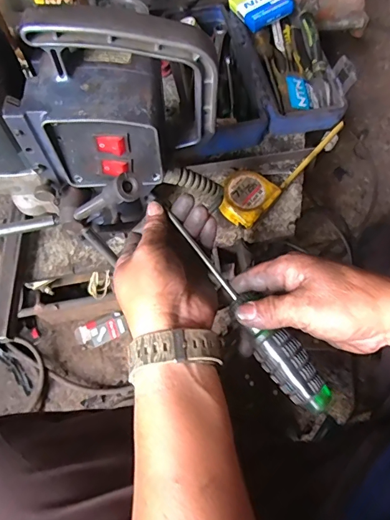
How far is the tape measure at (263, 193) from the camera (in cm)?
60.9
